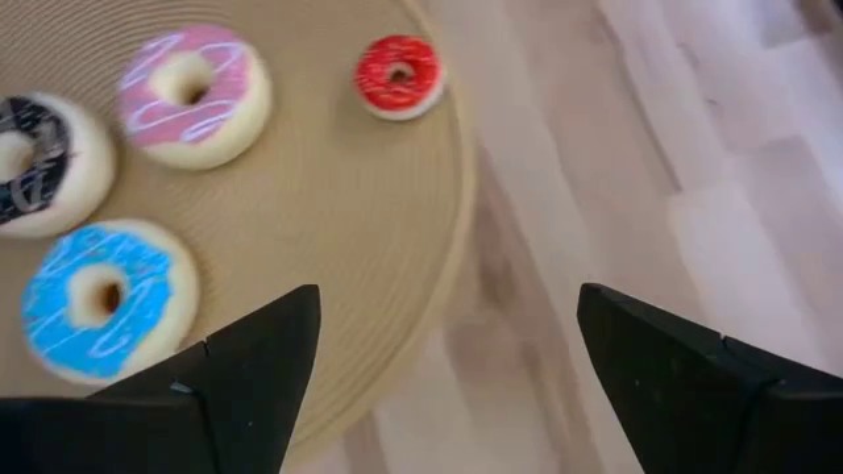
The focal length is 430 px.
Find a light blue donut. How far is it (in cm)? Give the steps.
Location: (88, 350)
Edge pixels: (54, 365), (136, 234)
Span in the image = √((136 - 54)² + (365 - 234)²) = 155 px
Physical span ≈ 6.8 cm
Distance = focal length · physical span / span in the image = 430 · 6.8 / 155 = 18.9 cm
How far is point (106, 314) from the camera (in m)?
0.212
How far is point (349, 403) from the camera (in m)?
0.211
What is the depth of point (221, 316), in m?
0.225
